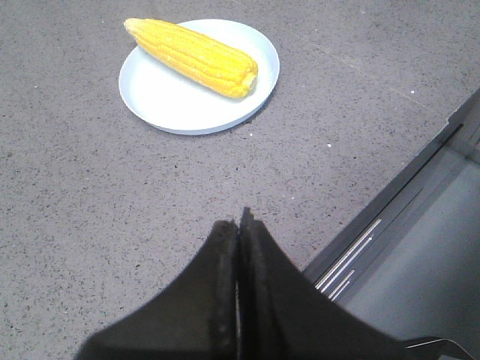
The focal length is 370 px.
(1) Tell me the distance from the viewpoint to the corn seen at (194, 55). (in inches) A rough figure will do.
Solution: ~15 in.
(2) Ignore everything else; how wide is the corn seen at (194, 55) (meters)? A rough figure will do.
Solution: ~0.05 m.
